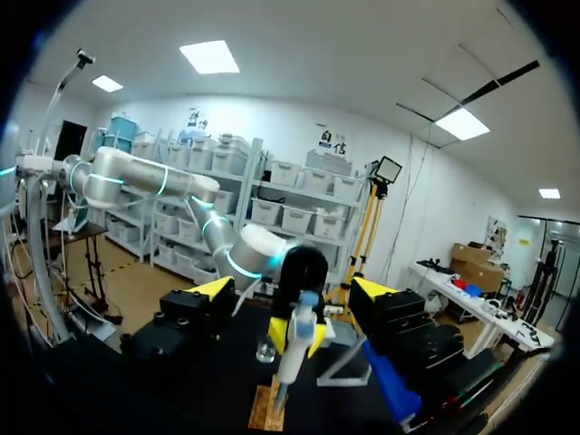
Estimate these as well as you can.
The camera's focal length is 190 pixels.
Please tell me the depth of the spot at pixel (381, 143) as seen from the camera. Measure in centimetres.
Around 235.2 cm
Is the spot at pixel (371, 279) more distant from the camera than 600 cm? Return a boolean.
False
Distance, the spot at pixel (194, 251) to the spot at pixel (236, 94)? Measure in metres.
Around 2.277 m
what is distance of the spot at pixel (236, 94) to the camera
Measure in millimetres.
Around 2350 mm
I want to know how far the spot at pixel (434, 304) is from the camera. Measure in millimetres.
Around 1972 mm
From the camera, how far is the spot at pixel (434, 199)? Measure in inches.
Around 94.2 in
